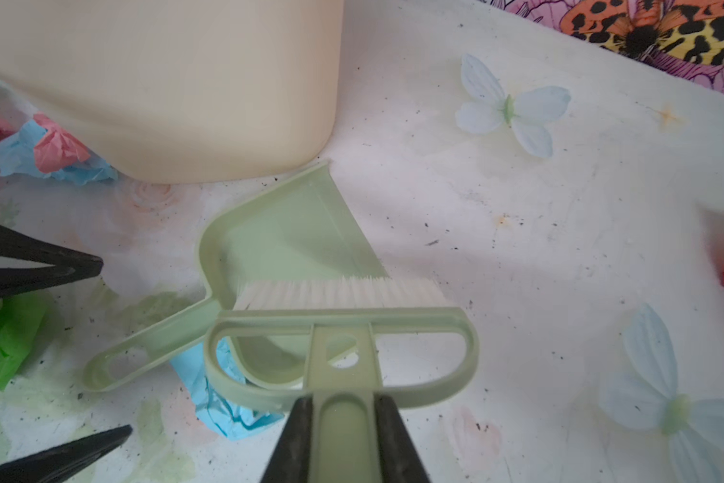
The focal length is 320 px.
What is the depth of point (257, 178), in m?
0.26
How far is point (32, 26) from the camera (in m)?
0.12
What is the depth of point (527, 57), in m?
0.31
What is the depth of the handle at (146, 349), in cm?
20.0
